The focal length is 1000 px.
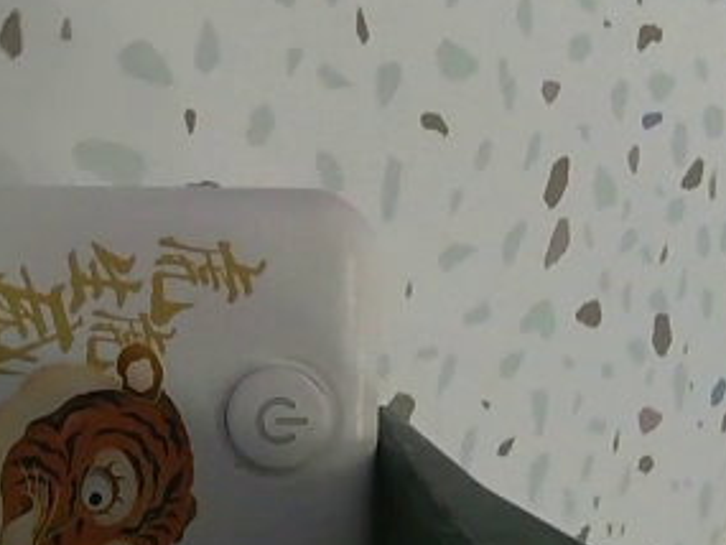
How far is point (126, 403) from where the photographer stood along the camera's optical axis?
0.115 m

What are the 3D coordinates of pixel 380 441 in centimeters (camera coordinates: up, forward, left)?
(-2.2, 12.9, -0.2)

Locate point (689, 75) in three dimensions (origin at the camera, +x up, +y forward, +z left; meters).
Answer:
(0.084, 0.443, -0.136)

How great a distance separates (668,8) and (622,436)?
0.587 feet

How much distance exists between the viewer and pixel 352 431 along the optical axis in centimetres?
12.2

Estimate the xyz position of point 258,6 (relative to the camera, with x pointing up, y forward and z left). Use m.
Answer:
(0.072, 0.266, 0.029)

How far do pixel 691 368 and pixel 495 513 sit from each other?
403mm

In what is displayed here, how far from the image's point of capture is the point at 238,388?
0.116 metres

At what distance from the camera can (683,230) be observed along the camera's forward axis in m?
0.458

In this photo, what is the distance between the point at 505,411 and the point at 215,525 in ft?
0.883

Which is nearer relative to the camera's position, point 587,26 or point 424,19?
point 424,19

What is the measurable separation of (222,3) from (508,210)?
0.144 metres

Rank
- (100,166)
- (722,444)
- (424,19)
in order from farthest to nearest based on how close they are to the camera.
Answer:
1. (722,444)
2. (424,19)
3. (100,166)

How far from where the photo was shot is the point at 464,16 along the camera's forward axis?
33.0cm

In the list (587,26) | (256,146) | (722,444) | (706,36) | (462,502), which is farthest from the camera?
(722,444)

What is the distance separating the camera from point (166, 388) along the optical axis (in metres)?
0.116

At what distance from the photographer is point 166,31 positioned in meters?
0.245

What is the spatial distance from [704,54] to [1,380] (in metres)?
0.400

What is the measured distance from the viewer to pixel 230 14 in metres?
0.259

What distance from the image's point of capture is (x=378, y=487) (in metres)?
0.127

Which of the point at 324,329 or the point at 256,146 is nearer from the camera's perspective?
the point at 324,329

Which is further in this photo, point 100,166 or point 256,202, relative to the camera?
point 100,166
